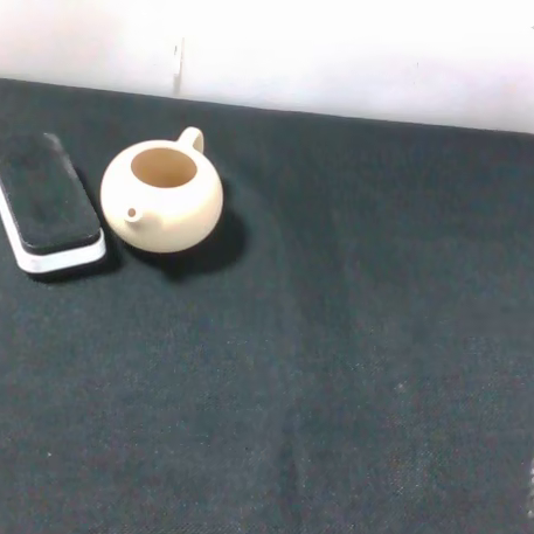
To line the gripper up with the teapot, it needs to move 5.1 cm to the left.
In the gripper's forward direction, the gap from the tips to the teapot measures 35.4 cm.
